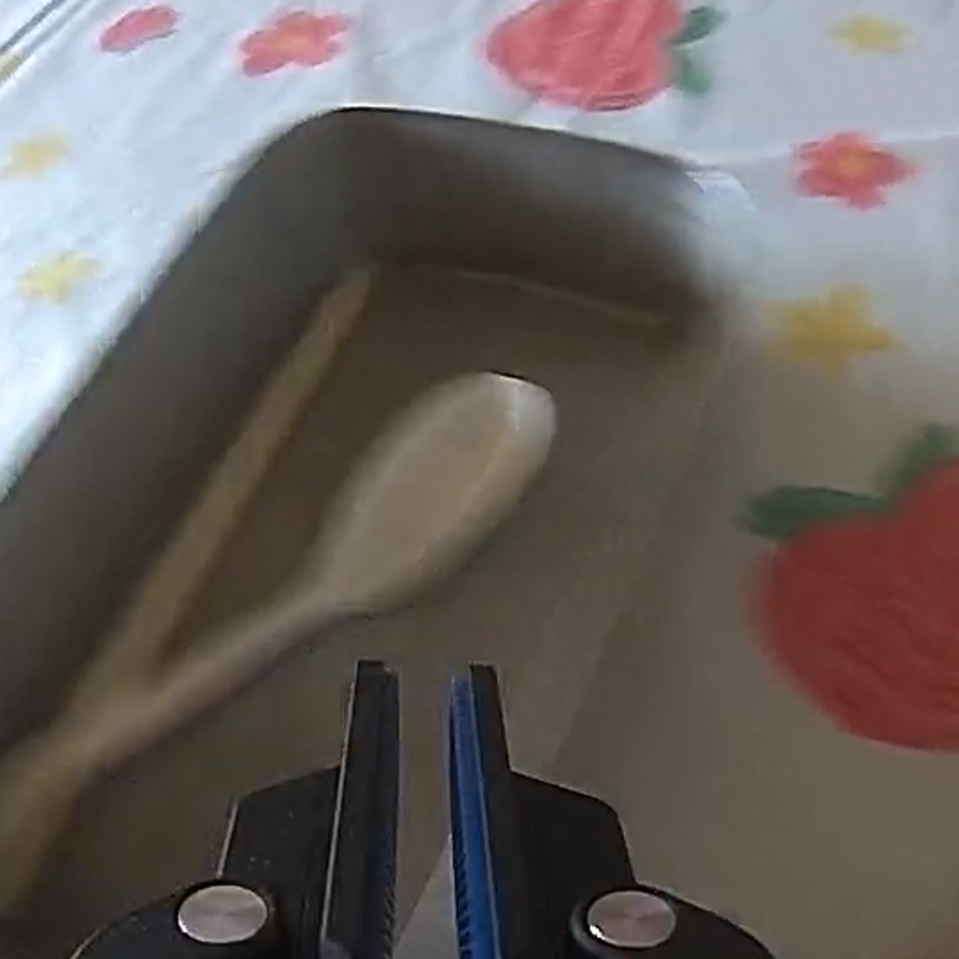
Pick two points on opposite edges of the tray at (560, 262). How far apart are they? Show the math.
Actual span ≈ 12.6 cm
Opposite edges: (88, 381), (570, 721)
Span in the image = √((570 − 88)² + (721 − 381)²) = 590 px
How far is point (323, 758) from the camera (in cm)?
22.2
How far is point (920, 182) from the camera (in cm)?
29.5
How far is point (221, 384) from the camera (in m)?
0.270
